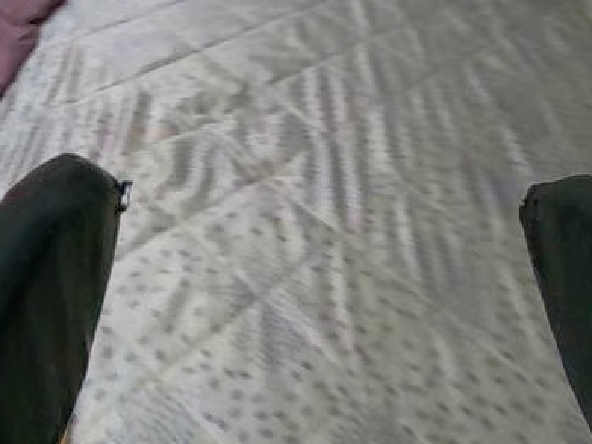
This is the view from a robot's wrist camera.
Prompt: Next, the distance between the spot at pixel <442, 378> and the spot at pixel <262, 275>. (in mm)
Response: approx. 153 millimetres

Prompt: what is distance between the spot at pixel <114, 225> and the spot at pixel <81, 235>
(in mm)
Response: approx. 17 millimetres

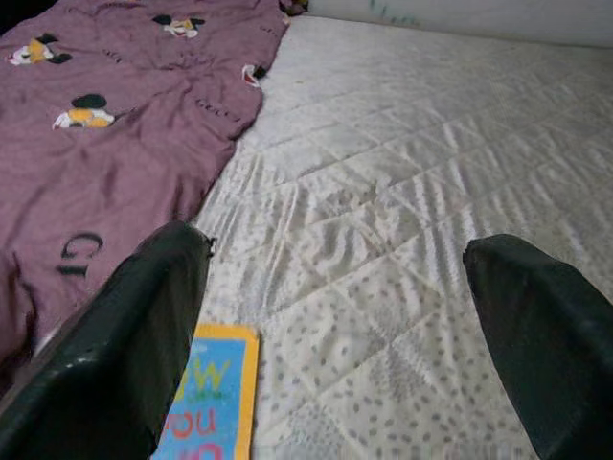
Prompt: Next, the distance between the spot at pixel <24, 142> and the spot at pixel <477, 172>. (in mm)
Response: approx. 728 millimetres

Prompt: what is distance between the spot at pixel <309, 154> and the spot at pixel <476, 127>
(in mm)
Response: approx. 364 millimetres

